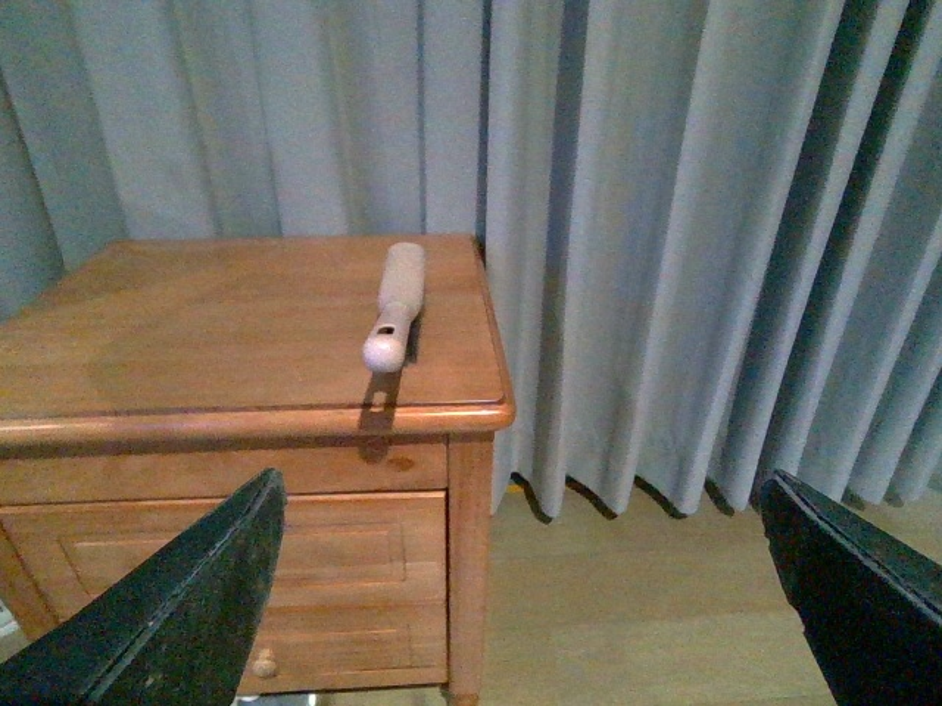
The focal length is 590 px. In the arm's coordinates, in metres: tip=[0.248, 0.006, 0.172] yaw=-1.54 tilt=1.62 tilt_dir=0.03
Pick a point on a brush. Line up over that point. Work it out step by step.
Brush: at (398, 302)
Going straight down, the gripper lands: below the image
Gap right in the image: about -0.067 m
Gap up in the image: about 0.335 m
Image right, in the arm's axes = (cos(yaw), sin(yaw)) = (cos(-1.54), sin(-1.54)) = (0.031, -1.000)
Image up, in the arm's axes = (-sin(yaw), cos(yaw)) = (1.000, 0.031)
Move = gap right * image right + gap up * image up = -0.067 * (0.031, -1.000) + 0.335 * (1.000, 0.031) = (0.333, 0.077) m
New position = tip + move = (0.248, 0.006) + (0.333, 0.077) = (0.581, 0.083) m
Length of the move = sqrt(0.333^2 + 0.077^2) = 0.342 m
Lined up already (within 0.02 m)? 0.342 >= 0.02, so no
